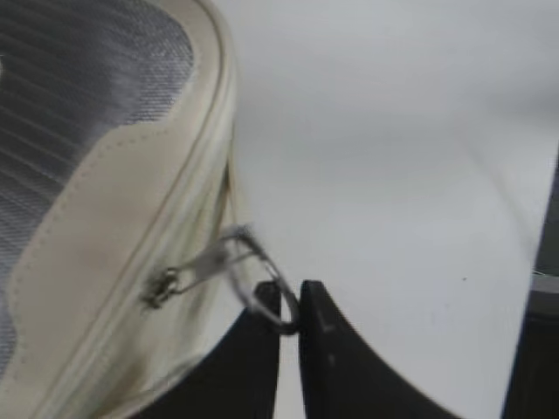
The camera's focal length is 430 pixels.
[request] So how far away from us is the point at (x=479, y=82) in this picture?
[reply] 280 millimetres
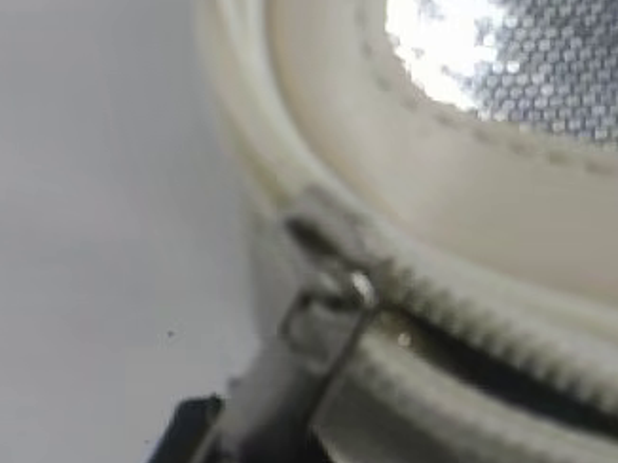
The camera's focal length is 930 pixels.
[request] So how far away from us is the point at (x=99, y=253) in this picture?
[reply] 231 millimetres
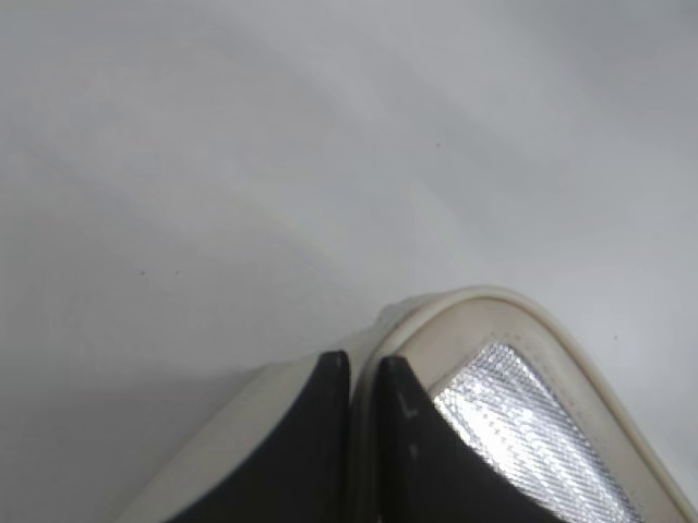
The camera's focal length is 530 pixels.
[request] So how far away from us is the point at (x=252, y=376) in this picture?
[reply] 233 millimetres
